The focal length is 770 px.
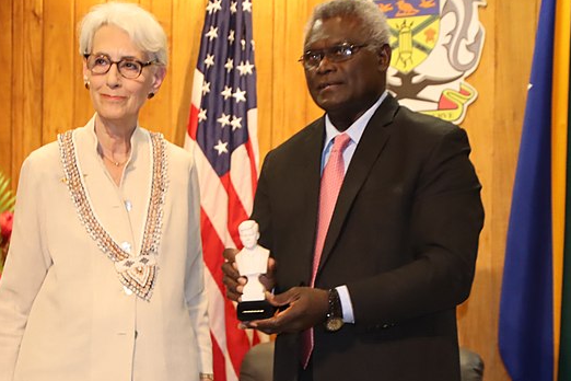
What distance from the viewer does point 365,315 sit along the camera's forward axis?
5.41 ft

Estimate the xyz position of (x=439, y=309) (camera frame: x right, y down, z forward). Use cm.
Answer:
(34, 27, 172)

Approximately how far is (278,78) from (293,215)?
196 cm

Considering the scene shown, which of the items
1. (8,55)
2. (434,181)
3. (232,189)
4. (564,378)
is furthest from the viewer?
(8,55)

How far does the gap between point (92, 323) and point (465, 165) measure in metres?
0.93

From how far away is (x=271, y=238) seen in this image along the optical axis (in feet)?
6.49

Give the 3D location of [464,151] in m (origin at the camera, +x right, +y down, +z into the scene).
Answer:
(0.41, -0.09, 1.79)

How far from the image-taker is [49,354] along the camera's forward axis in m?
1.76

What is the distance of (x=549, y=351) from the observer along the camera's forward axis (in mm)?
3003

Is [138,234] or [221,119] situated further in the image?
[221,119]

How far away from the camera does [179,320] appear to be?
187 centimetres

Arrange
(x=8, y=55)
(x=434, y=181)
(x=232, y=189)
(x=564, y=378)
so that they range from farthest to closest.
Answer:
(x=8, y=55) → (x=232, y=189) → (x=564, y=378) → (x=434, y=181)

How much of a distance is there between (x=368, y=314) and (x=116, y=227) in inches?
24.9

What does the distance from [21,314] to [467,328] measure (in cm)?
211

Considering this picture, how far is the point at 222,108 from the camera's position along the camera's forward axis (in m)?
3.55

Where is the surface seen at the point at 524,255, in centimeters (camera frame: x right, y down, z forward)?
(95, 26, 307)

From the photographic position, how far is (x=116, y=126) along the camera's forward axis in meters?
1.92

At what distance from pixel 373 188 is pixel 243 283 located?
38cm

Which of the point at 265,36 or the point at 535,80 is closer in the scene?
the point at 535,80

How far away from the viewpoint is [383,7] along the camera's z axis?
348cm

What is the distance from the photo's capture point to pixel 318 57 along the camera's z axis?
1893 mm

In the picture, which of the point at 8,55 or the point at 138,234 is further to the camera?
the point at 8,55

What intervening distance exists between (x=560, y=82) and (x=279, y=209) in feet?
5.30
